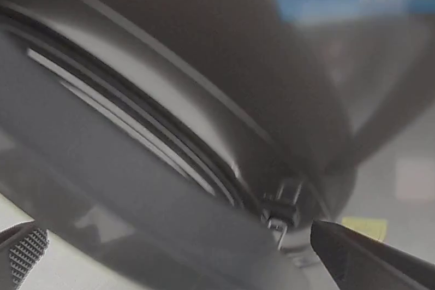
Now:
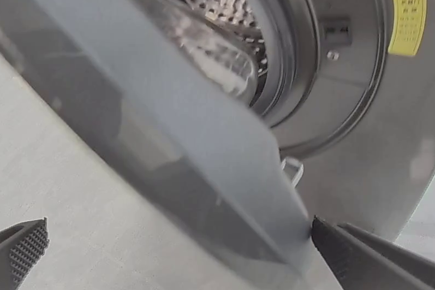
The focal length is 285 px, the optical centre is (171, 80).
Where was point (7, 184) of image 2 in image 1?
out of view
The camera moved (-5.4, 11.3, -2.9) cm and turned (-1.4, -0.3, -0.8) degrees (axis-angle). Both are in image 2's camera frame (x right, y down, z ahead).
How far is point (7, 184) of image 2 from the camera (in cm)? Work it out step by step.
Same point in image 1: out of view, so can't triangulate
Depth by eye ~ 101.2 cm
